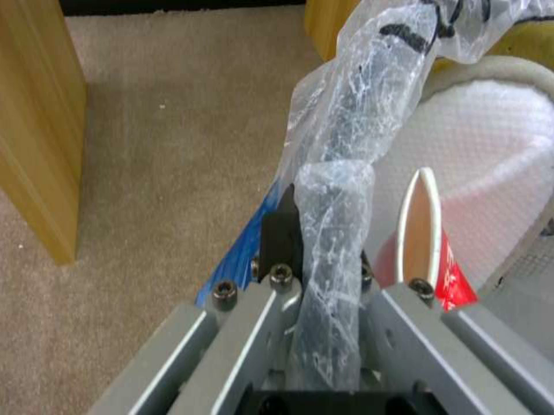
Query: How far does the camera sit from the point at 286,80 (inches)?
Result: 29.8 in
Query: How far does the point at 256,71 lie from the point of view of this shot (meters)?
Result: 0.764 m
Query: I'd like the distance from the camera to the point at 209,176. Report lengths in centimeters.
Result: 56.0 cm
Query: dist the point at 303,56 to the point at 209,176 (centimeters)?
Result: 45.0 cm
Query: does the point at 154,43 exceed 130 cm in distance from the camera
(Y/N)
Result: N
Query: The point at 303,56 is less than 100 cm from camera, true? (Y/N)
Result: Y
